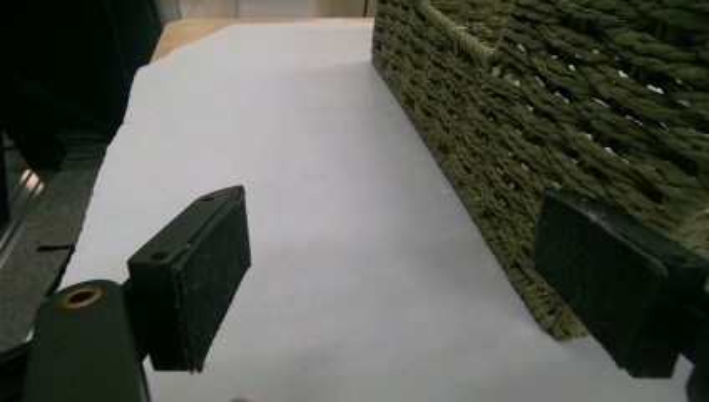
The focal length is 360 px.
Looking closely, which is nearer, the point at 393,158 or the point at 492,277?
the point at 492,277

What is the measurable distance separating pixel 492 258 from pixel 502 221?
21 millimetres

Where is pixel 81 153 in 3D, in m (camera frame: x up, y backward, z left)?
(0.185, -1.387, 1.055)

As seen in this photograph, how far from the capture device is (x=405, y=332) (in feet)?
0.50

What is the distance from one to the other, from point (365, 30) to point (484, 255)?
33.4cm

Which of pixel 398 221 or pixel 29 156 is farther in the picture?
pixel 29 156

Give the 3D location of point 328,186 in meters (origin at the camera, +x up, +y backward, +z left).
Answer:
(0.009, -0.217, 0.016)

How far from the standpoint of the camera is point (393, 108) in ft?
0.96

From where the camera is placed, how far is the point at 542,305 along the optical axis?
0.15 metres

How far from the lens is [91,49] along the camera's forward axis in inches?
44.21

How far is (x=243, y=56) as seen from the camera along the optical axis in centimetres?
35.4

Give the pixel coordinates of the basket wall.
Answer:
(537, 141)

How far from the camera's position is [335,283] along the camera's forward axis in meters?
0.17

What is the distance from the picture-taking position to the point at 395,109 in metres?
0.29

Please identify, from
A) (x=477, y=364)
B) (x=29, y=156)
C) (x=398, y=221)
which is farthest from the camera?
(x=29, y=156)

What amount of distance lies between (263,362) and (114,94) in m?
1.42

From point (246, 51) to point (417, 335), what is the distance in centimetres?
32.6

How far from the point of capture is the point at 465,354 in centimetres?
14.6
